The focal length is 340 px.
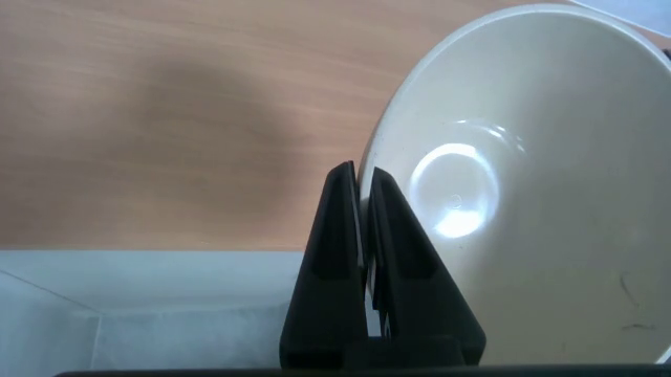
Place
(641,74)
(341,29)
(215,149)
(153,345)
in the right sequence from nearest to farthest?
(641,74)
(215,149)
(341,29)
(153,345)

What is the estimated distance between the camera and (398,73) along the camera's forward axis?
426 millimetres

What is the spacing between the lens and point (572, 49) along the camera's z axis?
0.412 feet

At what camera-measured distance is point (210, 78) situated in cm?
31.1

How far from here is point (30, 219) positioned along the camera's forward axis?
210 mm

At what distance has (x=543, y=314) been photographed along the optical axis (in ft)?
0.497

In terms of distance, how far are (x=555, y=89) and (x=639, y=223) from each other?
0.068 meters

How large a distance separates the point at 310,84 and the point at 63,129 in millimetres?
215

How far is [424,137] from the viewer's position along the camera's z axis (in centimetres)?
15.1

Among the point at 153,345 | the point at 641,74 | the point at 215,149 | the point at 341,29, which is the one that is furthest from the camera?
the point at 153,345

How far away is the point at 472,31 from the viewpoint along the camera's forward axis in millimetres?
110

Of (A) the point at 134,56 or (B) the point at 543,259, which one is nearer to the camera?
(B) the point at 543,259

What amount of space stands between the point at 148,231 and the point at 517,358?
0.227 meters

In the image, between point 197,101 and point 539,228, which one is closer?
point 539,228

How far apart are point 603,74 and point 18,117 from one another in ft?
1.107

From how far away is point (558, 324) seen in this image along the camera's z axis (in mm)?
148

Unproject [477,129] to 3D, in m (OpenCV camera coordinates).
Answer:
(0.067, -0.029, 0.159)

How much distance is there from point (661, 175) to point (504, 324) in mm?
88

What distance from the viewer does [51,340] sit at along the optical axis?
528mm

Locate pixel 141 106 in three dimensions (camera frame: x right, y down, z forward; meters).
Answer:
(-0.154, -0.068, 0.272)

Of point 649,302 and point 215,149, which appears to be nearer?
point 649,302

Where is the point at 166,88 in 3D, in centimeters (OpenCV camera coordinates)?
(-14.2, -8.7, 28.9)

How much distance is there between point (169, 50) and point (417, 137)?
26.5 cm
